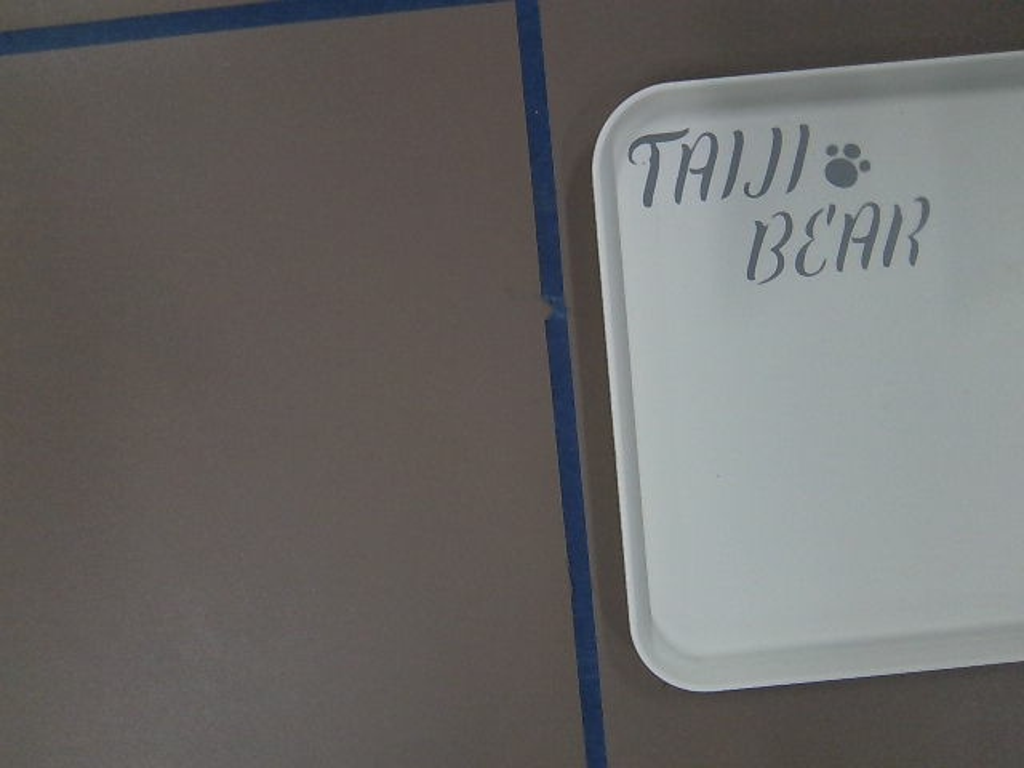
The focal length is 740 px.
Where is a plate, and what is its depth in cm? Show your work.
Location: (812, 231)
Opposite edges: (804, 72), (852, 675)
Span in the image = √((852 − 804)² + (675 − 72)²) = 605 px
Physical span ≈ 26.8 cm
Depth = focal length × physical span ÷ span in the image = 740 × 26.8 ÷ 605 = 32.8 cm
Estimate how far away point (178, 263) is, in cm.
32.9
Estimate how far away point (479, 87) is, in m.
0.321
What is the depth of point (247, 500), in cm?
34.1
